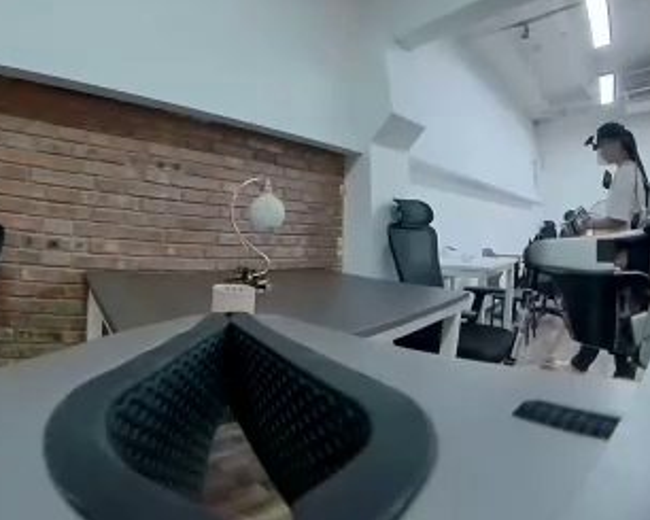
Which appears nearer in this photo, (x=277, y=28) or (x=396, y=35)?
(x=277, y=28)

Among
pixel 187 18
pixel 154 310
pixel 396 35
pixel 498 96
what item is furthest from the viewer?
pixel 498 96

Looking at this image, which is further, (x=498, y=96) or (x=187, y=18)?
(x=498, y=96)

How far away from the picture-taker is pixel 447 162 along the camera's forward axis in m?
2.708

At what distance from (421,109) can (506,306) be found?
1731 mm

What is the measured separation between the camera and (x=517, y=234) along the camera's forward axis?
5.095 metres

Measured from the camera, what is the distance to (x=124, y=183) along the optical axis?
1041 mm

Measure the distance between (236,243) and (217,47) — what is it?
90.7cm

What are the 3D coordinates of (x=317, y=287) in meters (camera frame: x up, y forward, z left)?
(-0.107, 1.301, 0.027)

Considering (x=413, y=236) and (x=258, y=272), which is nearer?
(x=258, y=272)

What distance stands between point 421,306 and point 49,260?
4.137 feet

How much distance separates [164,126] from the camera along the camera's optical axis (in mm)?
1122

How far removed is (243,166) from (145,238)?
0.577 metres

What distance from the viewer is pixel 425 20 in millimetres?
1565

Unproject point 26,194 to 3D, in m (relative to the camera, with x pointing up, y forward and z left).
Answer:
(0.155, 0.783, 1.008)

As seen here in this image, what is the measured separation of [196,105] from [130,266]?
27.86 inches

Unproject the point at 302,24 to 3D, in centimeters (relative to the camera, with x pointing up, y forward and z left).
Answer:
(127.5, 146.0, 5.1)

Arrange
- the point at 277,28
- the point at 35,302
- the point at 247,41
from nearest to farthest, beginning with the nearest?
the point at 35,302 → the point at 247,41 → the point at 277,28

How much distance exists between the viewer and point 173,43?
0.963m

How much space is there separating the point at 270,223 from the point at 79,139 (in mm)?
804

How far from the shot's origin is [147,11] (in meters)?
0.855

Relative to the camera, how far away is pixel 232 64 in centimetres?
117.8

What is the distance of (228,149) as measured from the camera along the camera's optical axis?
136.5 centimetres
